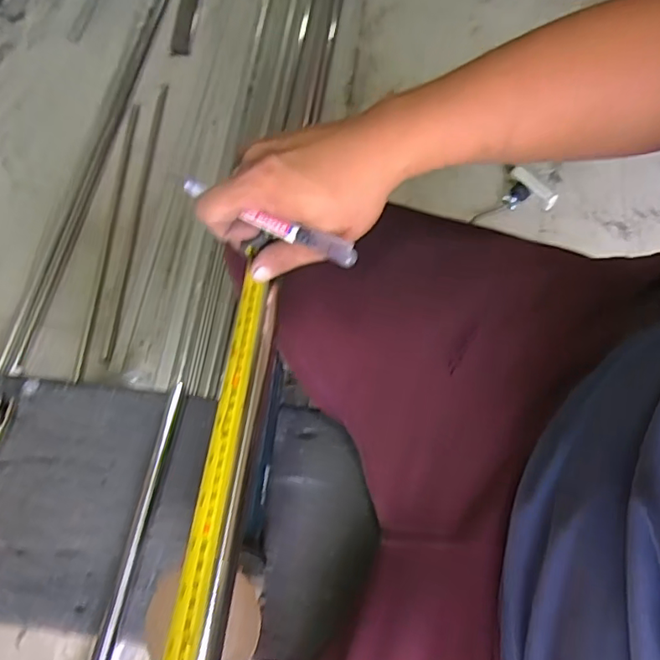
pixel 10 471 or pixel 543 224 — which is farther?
pixel 543 224

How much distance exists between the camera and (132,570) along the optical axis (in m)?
0.541

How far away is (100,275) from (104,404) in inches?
21.27

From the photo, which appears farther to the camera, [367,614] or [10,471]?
[10,471]

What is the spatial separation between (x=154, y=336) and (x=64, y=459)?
471 millimetres

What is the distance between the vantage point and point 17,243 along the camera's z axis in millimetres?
1137

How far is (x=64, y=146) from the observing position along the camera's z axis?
1.225m

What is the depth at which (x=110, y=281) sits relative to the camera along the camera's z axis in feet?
3.490

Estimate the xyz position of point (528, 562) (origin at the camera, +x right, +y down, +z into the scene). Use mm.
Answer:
(113, 132, 306)

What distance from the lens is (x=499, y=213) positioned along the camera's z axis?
1.122 metres

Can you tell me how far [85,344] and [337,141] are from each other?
2.712ft

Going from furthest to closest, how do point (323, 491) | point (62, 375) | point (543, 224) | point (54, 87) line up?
point (54, 87), point (543, 224), point (62, 375), point (323, 491)

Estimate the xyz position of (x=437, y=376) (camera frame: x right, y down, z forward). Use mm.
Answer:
(84, 36, 424)

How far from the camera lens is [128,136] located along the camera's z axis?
1198 mm

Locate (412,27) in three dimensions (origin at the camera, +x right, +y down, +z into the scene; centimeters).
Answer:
(21.1, -77.5, 138.3)

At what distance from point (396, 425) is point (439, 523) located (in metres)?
0.081

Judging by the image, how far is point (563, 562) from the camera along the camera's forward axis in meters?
0.279

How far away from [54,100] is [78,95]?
0.182ft

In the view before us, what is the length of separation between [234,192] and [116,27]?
3.889 ft

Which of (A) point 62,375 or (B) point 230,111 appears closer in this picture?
(A) point 62,375

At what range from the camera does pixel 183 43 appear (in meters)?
1.279

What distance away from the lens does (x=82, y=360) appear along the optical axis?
1017 mm

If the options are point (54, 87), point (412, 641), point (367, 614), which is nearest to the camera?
point (412, 641)
